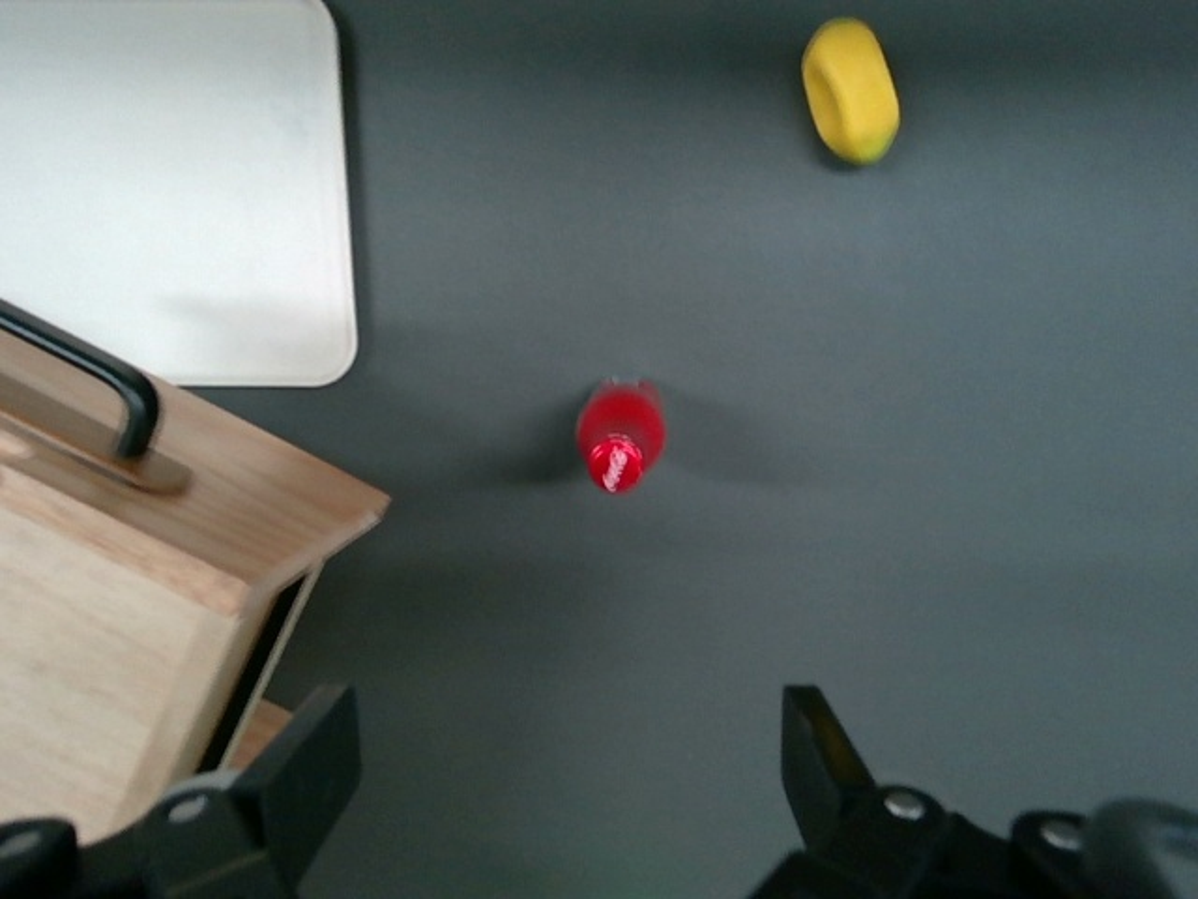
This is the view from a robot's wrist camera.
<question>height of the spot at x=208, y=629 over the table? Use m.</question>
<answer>Approximately 0.312 m</answer>
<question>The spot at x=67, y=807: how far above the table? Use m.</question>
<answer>Approximately 0.301 m</answer>
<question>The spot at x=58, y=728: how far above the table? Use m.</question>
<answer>Approximately 0.300 m</answer>
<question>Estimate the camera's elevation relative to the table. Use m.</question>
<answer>Approximately 0.533 m</answer>
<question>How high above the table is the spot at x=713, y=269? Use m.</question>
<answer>Approximately 0.000 m</answer>
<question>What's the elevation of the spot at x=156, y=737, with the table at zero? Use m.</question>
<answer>Approximately 0.309 m</answer>
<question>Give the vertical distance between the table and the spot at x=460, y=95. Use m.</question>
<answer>Approximately 0.000 m</answer>
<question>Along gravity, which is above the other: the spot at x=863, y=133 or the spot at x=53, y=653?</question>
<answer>The spot at x=53, y=653</answer>
